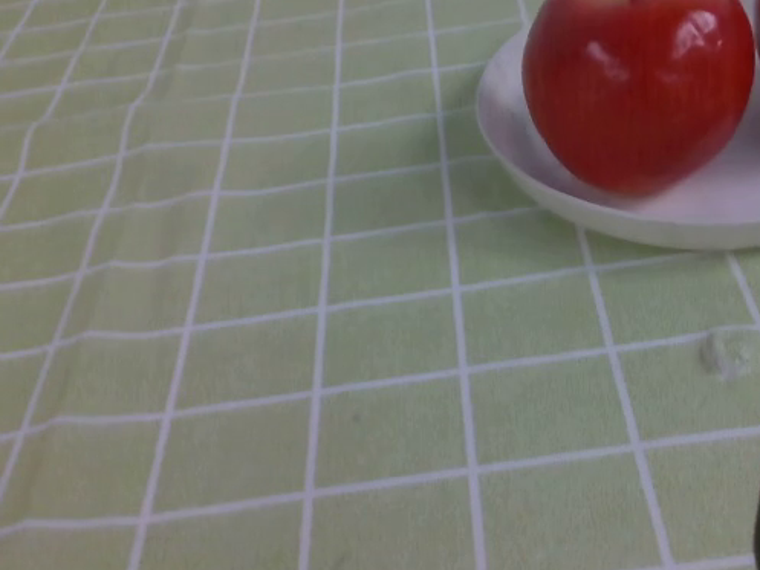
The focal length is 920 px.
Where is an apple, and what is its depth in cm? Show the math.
Pixel: (636, 68)
Endpoints: (534, 124), (746, 18)
Size in the image = √((746 - 534)² + (124 - 18)²) = 237 px
Actual size ≈ 7.9 cm
Depth = focal length × actual size / size in the image = 920 × 7.9 / 237 = 30.7 cm
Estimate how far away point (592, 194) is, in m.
0.352
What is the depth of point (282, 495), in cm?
27.3
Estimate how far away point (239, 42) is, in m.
0.491
